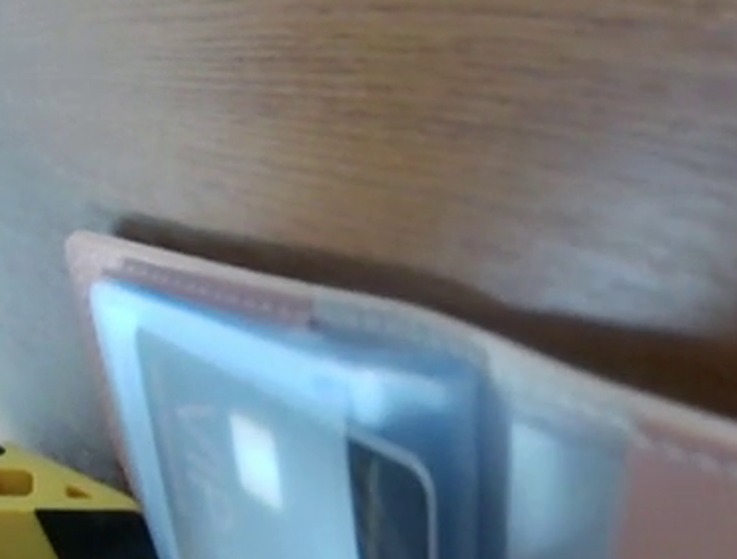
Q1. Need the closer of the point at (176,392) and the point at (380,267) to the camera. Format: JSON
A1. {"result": "point at (380,267)"}

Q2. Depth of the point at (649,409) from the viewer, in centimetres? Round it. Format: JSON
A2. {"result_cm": 7}

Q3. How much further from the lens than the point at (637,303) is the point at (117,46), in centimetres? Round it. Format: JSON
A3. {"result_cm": 4}

